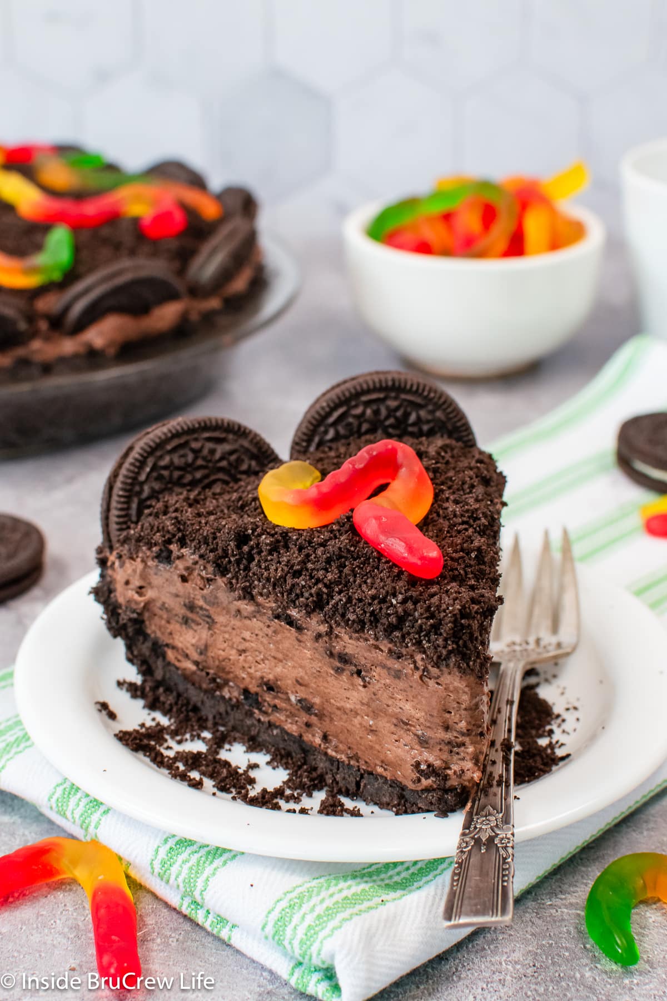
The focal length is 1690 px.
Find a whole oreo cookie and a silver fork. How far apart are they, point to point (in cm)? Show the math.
Whole oreo cookie: at (381, 411), depth: about 46.7 cm
Silver fork: at (495, 786), depth: about 38.5 cm
Offset in the image plane: about 9.3 cm
Depth offset = 46.7 - 38.5 = 8.2 cm
Straight-line distance = sqrt(offset in the image plane^2 + depth offset^2) = sqrt(9.3^2 + 8.2^2) = 12.4 cm
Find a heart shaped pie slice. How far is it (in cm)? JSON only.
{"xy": [317, 585], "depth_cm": 39.5}
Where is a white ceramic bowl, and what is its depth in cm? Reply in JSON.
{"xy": [471, 300], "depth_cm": 62.1}
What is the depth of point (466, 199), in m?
0.626
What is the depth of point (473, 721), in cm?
38.5
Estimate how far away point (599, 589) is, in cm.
46.4
